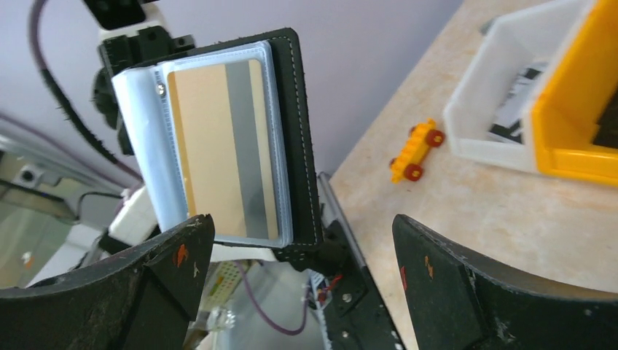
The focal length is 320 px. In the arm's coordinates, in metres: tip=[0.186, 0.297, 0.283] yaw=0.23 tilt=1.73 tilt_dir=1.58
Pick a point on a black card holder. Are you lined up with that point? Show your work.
Black card holder: at (282, 38)
Going straight down, the gripper lands at: (306, 223)
Error right in the image ≈ 0.054 m (as if seen from straight overhead; perspective puts the point's pixel left of the landing spot)
Error up in the image ≈ 0.035 m
Image right, in the arm's axes = (cos(yaw), sin(yaw)) = (cos(0.23), sin(0.23)) = (0.974, 0.228)
Image up, in the arm's axes = (-sin(yaw), cos(yaw)) = (-0.228, 0.974)
Move = error right × image right + error up × image up = 0.054 × (0.974, 0.228) + 0.035 × (-0.228, 0.974) = (0.045, 0.046) m
New position = tip + move = (0.186, 0.297) + (0.045, 0.046) = (0.231, 0.343) m
Distance to move = √(0.045² + 0.046²) = 0.064 m
Lined up (within 0.02 m)? 0.064 ≥ 0.02, so no
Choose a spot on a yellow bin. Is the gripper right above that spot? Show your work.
Yellow bin: at (576, 95)
Going straight down, the gripper lands at: (306, 223)
Error right in the image ≈ 0.156 m
Error up in the image ≈ 0.176 m
Image right, in the arm's axes = (cos(yaw), sin(yaw)) = (cos(0.23), sin(0.23)) = (0.974, 0.228)
Image up, in the arm's axes = (-sin(yaw), cos(yaw)) = (-0.228, 0.974)
Move = error right × image right + error up × image up = 0.156 × (0.974, 0.228) + 0.176 × (-0.228, 0.974) = (0.112, 0.207) m
New position = tip + move = (0.186, 0.297) + (0.112, 0.207) = (0.298, 0.504) m
Distance to move = √(0.112² + 0.207²) = 0.235 m
Lined up (within 0.02 m)? 0.235 ≥ 0.02, so no
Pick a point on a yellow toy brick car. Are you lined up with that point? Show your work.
Yellow toy brick car: at (425, 138)
Going straight down, the gripper lands at: (306, 223)
Error right in the image ≈ 0.012 m
Error up in the image ≈ 0.337 m
Image right, in the arm's axes = (cos(yaw), sin(yaw)) = (cos(0.23), sin(0.23)) = (0.974, 0.228)
Image up, in the arm's axes = (-sin(yaw), cos(yaw)) = (-0.228, 0.974)
Move = error right × image right + error up × image up = 0.012 × (0.974, 0.228) + 0.337 × (-0.228, 0.974) = (-0.065, 0.331) m
New position = tip + move = (0.186, 0.297) + (-0.065, 0.331) = (0.121, 0.628) m
Distance to move = √((-0.065)² + 0.331²) = 0.337 m
Lined up (within 0.02 m)? 0.337 ≥ 0.02, so no
